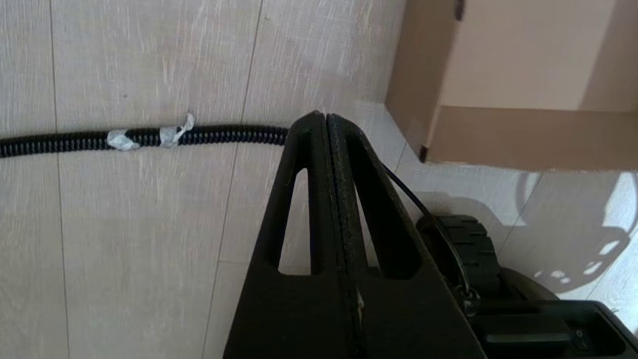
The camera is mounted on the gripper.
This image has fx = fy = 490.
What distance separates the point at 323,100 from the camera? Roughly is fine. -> 0.55m
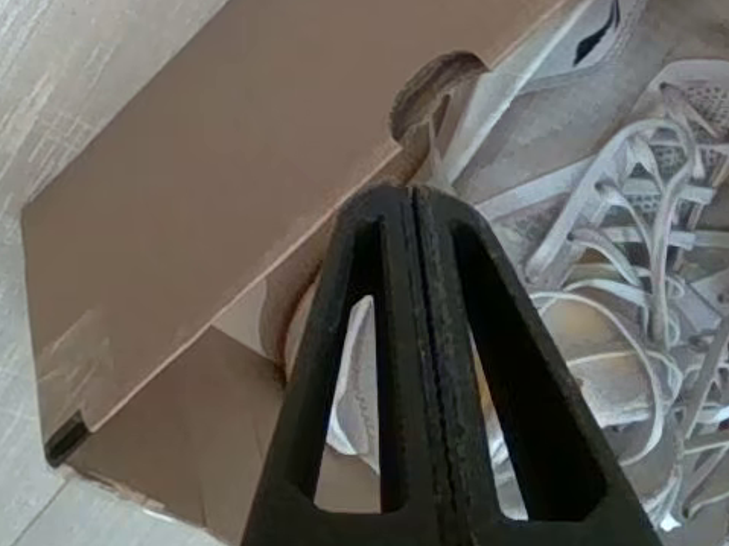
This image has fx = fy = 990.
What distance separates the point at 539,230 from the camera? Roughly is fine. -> 0.32m
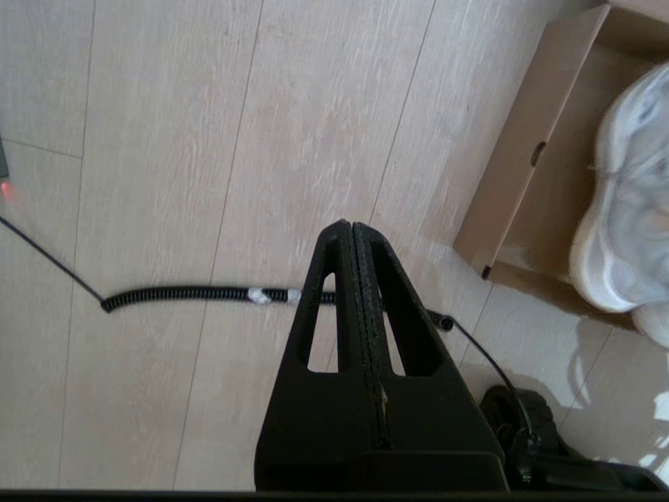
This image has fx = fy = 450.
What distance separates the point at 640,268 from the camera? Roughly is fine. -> 0.49m
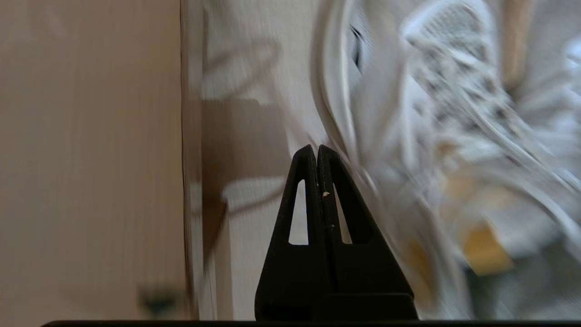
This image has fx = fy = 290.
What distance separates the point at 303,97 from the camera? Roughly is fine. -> 0.21m
